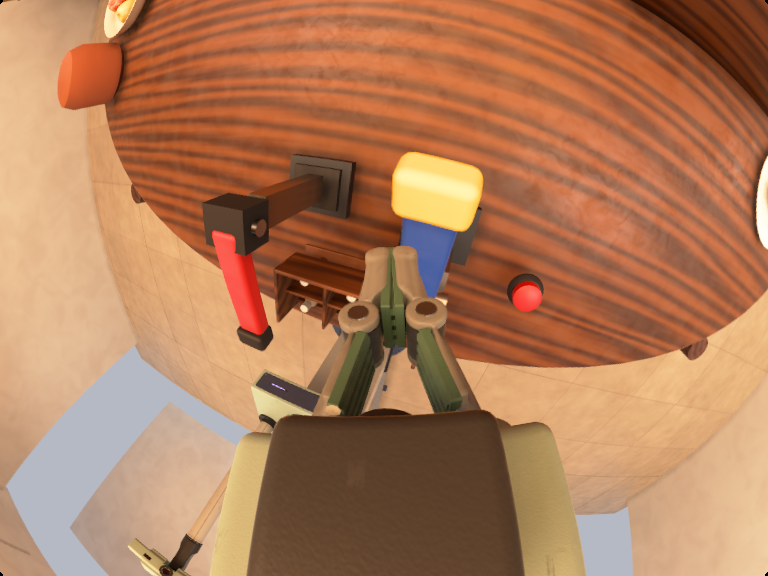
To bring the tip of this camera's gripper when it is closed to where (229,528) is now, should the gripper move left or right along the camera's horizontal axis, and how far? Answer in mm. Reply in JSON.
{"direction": "left", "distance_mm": 34}

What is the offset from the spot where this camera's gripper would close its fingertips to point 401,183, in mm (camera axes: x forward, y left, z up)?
(39, -7, 64)

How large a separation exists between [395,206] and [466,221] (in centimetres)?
5.0

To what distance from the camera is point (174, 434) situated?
3786 millimetres

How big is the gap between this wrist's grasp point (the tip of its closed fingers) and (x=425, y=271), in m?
0.13

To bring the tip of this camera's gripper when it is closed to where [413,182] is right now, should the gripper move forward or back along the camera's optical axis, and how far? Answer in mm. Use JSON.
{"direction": "forward", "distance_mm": 35}

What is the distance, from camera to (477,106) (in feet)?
1.28

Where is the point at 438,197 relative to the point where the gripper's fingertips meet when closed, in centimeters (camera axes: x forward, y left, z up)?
(3.8, -3.0, 5.5)

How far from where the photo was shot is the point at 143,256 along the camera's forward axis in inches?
86.54

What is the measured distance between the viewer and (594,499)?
7.488 ft

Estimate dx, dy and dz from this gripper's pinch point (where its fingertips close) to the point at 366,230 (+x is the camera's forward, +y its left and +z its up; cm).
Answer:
(42.4, 3.9, 11.1)

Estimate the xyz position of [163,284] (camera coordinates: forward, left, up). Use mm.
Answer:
(2283, 2198, 35)

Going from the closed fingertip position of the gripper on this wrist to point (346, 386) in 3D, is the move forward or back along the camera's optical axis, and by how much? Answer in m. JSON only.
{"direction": "back", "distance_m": 0.057}

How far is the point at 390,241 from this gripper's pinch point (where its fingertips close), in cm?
43.1

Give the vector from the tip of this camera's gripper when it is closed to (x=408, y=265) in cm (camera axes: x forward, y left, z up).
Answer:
(-1.1, -0.6, 0.7)

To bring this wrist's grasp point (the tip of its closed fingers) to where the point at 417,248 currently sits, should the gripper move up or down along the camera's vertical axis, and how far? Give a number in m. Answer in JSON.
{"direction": "up", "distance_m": 0.031}

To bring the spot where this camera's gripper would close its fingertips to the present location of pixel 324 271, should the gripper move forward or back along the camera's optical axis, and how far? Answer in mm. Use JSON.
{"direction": "forward", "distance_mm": 390}

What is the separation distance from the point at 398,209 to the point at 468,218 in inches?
1.93

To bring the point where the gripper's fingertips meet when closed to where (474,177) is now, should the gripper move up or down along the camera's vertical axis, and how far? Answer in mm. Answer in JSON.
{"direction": "up", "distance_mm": 68}

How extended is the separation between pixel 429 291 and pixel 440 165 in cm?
14.7
